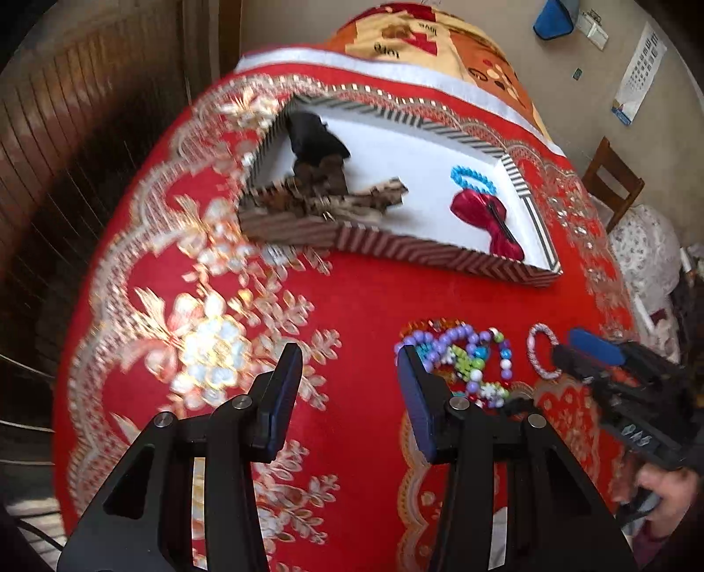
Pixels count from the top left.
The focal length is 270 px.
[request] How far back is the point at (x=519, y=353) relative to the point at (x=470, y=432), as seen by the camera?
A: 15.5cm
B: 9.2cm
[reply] A
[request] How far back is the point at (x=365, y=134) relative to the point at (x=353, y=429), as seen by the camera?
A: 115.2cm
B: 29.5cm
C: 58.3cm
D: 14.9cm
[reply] D
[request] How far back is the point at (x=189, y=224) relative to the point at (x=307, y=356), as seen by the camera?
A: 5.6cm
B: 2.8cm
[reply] B
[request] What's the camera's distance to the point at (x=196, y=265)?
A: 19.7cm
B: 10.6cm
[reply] A
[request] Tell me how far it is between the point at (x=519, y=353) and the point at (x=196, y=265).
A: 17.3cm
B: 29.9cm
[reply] B
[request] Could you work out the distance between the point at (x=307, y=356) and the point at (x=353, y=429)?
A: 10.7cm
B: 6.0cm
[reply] B
